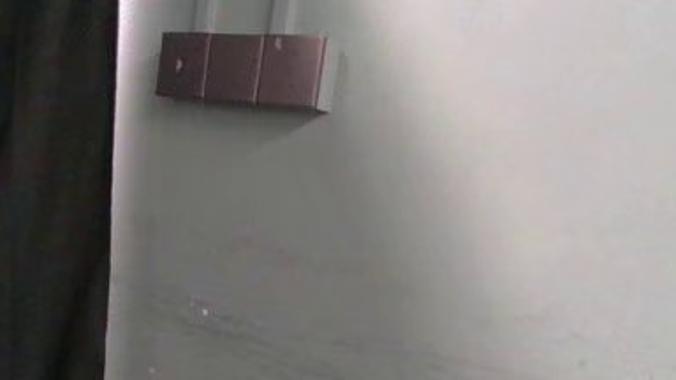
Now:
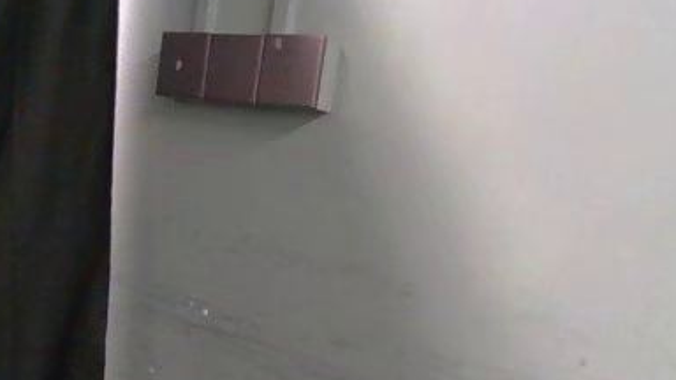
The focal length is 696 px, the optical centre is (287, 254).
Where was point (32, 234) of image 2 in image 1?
[32, 235]
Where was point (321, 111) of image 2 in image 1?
[321, 111]
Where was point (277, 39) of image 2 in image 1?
[277, 39]
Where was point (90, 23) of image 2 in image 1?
[90, 24]
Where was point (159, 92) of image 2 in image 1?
[159, 92]
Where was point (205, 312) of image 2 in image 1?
[205, 312]
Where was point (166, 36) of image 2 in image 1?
[166, 36]
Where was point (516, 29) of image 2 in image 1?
[516, 29]
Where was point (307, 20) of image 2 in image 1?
[307, 21]
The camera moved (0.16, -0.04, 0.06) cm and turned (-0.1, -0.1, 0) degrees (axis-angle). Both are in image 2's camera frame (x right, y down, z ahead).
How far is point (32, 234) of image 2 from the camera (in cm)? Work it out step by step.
Same point in image 1: (32, 235)
Lens distortion: small
Corrected for the turn = (32, 235) rotated by (0.1, 0.1, 0) degrees = (33, 234)
Disparity in x = 33 − 32 = 1 px, too small to triangulate
Depth ≈ 96.8 cm
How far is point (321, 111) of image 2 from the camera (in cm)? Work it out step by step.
Same point in image 1: (321, 111)
Lens distortion: small
Corrected for the turn = (321, 111) rotated by (0.1, 0.1, 0) degrees = (322, 110)
Disparity in x = 322 − 321 = 1 px, too small to triangulate
Depth ≈ 85.5 cm
